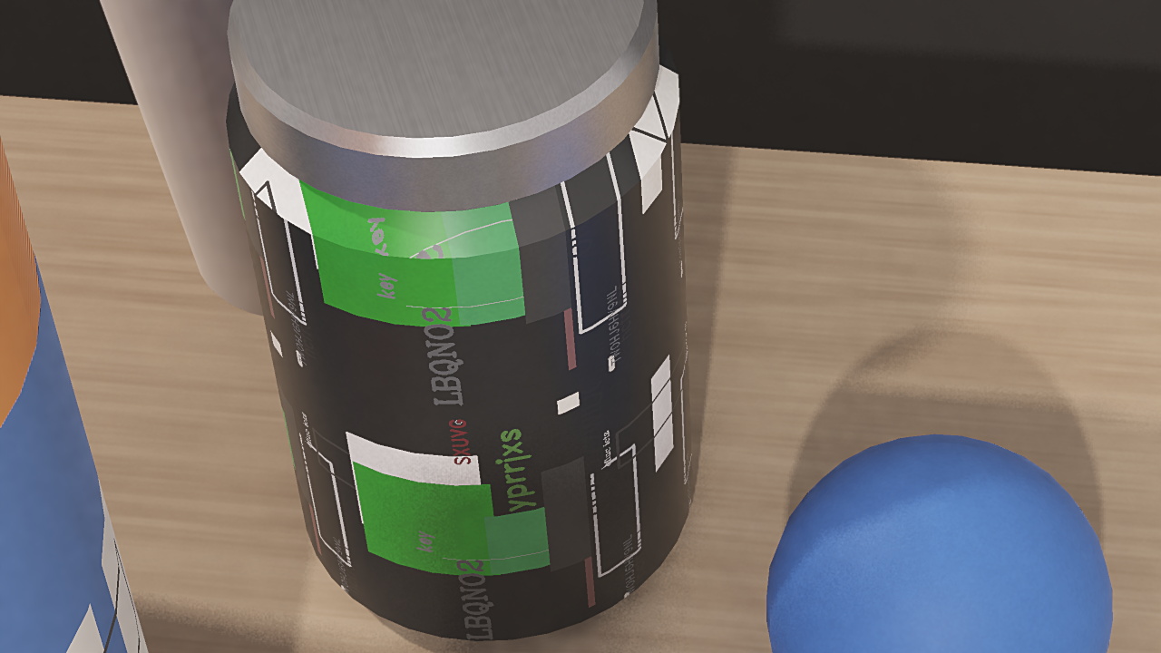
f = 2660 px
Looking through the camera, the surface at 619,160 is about 40.7 cm away.
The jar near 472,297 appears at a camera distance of 40.5 cm.
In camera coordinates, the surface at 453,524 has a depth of 44.5 cm.
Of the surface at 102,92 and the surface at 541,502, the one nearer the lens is the surface at 541,502.
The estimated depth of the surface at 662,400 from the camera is 45.0 cm.
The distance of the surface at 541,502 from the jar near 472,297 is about 5.2 cm.
